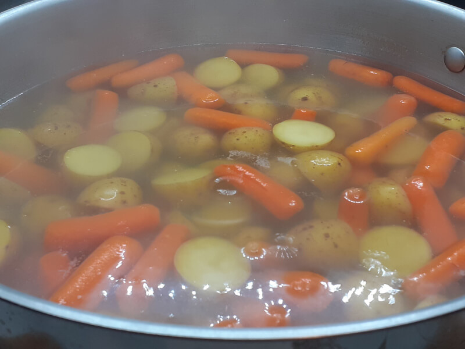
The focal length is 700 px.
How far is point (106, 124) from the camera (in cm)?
40.9
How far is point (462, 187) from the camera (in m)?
0.369
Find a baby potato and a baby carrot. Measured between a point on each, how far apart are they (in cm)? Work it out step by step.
Baby potato: at (211, 264), depth ≈ 32.3 cm
Baby carrot: at (100, 227), depth ≈ 33.6 cm
Difference across the image ≈ 5.6 cm
Depth difference = 33.6 - 32.3 = 1.3 cm
Straight-line distance = √(difference across the image² + depth difference²) = √(5.6² + 1.3²) = 5.7 cm
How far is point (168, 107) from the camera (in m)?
0.428
